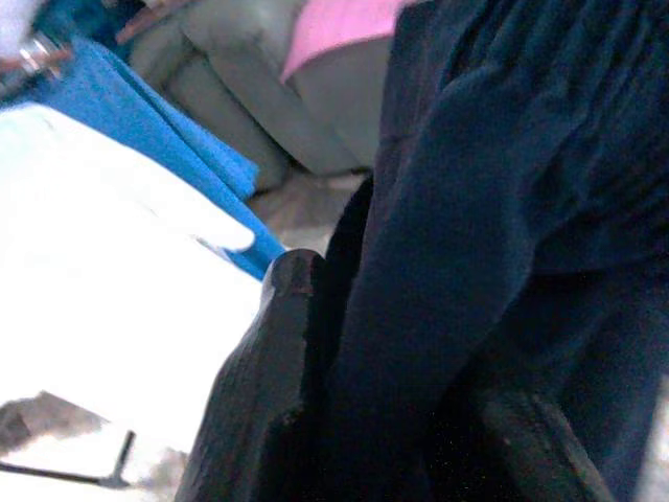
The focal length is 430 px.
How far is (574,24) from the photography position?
0.072 meters

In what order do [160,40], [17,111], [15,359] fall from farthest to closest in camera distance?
[160,40] > [15,359] > [17,111]

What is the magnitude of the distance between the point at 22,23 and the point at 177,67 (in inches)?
12.47

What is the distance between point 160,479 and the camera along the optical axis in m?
0.952

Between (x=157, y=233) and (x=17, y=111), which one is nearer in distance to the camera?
(x=17, y=111)

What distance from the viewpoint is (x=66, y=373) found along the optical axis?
0.657 metres

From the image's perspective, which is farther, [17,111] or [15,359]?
[15,359]

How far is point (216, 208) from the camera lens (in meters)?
0.672

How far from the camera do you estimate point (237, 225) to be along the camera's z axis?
2.285 feet

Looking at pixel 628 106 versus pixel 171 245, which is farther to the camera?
pixel 171 245

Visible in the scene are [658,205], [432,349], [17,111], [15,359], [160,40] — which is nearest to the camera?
[432,349]

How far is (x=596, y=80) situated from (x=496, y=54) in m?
0.018

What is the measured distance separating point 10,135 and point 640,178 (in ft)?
2.085

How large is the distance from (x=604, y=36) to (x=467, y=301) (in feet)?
0.177

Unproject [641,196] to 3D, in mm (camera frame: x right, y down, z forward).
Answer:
(59, -11, 81)

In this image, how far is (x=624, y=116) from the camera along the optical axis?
0.240ft

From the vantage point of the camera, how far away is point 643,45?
0.072 metres

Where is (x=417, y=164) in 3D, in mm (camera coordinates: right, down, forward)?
(12, -13, 61)

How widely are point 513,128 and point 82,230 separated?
0.641m

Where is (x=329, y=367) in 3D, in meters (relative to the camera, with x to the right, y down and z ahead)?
(-0.001, 0.017, 0.061)

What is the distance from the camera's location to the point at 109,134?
0.600 metres

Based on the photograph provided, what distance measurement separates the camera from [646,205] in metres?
0.081
